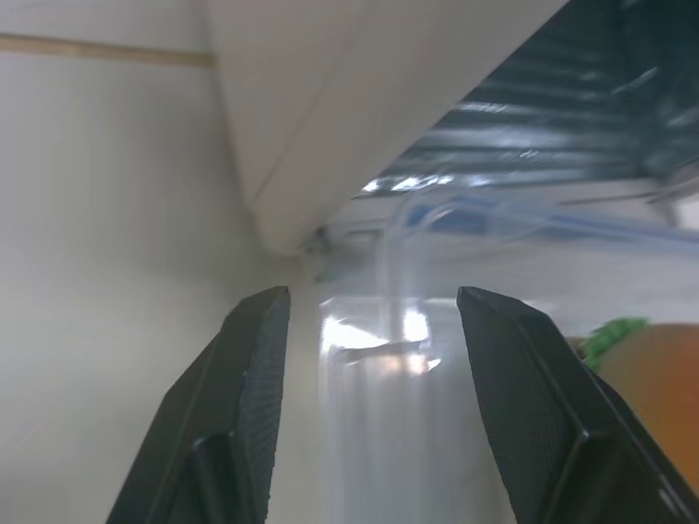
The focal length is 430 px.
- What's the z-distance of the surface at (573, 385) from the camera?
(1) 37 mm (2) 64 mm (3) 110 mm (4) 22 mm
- (2)
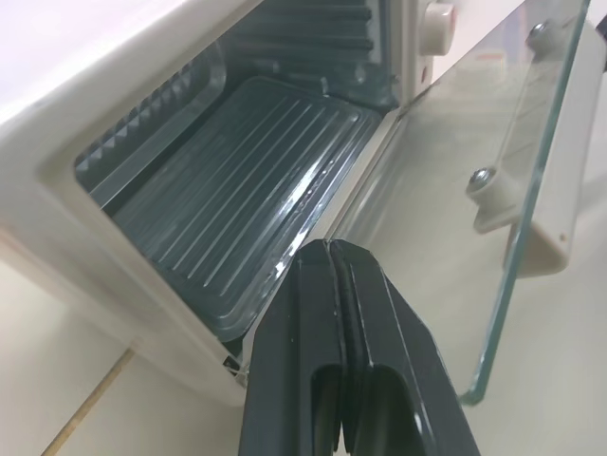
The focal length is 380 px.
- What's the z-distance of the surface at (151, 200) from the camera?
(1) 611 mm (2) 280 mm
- (2)
